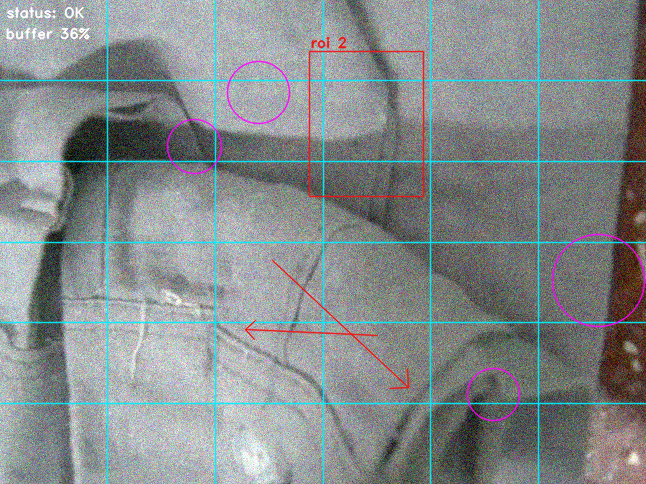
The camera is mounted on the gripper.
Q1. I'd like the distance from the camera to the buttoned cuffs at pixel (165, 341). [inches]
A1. 4.1 inches

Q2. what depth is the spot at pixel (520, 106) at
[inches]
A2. 3.3 inches

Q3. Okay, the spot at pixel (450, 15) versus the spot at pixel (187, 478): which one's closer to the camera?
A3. the spot at pixel (450, 15)

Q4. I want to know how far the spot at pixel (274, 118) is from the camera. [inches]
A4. 4.0 inches

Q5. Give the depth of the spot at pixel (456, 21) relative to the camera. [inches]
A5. 3.3 inches

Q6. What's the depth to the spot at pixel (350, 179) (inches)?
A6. 3.9 inches

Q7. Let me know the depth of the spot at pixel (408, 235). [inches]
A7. 3.9 inches

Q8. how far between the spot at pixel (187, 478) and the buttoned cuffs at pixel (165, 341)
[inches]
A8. 1.5 inches

